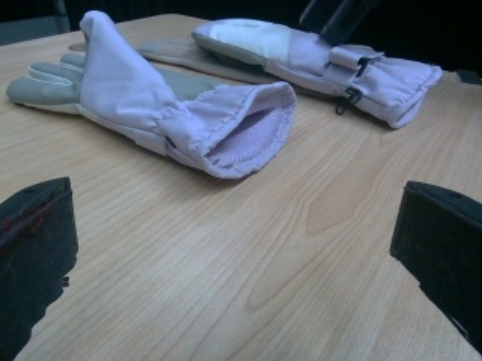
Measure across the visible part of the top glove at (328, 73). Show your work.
Actual span ≈ 22.8 cm
Endpoints: (193, 37), (422, 98)
Apparent span = √((422 - 193)² + (98 - 37)²) = 237 px
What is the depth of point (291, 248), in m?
0.17
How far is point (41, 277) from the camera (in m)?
0.08
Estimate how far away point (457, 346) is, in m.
0.13
